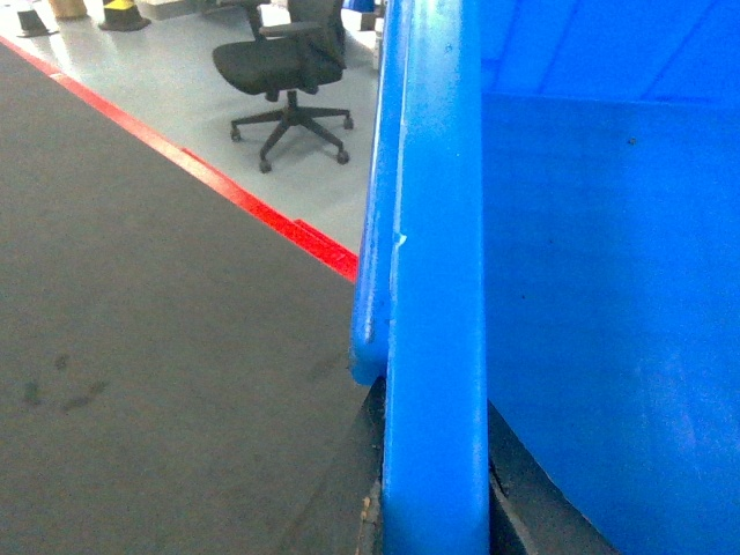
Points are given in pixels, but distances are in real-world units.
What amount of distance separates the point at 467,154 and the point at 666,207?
0.776ft

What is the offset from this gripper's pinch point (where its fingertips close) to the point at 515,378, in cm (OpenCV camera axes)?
(5.7, 2.2, 12.9)

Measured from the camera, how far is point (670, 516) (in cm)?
20.5

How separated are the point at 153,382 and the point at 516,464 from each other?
418 mm

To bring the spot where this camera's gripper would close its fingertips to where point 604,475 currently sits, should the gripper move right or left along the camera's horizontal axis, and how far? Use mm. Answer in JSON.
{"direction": "right", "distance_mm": 99}

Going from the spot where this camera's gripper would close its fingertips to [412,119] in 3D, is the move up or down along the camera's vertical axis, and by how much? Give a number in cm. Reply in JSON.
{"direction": "up", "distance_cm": 5.4}

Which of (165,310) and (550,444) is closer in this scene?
(550,444)

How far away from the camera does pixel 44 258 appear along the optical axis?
1.802 ft

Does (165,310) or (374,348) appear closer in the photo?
(374,348)

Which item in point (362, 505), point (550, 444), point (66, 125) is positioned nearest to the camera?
point (362, 505)

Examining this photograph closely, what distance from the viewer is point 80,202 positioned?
25.37 inches

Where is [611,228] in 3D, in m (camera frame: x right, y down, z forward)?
(0.129, -0.034, 0.262)

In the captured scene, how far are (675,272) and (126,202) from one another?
0.653 m

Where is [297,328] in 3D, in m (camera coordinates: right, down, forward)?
(-0.084, 0.041, 0.468)

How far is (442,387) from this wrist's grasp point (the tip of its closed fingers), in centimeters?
3.1

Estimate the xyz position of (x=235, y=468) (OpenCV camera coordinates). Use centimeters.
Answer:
(-11.3, 14.0, 35.9)

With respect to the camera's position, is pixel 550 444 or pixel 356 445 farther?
pixel 550 444

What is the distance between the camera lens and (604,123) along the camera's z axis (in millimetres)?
287

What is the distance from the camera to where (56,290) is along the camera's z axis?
506 millimetres

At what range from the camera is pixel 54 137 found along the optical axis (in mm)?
786

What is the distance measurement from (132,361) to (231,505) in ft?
0.606

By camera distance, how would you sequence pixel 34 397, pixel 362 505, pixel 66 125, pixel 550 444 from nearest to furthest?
pixel 362 505 < pixel 550 444 < pixel 34 397 < pixel 66 125

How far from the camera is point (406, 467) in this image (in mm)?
65

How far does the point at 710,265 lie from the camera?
25.5 centimetres

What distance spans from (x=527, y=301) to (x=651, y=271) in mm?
73

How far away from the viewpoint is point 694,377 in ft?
0.775

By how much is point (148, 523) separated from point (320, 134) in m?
1.851
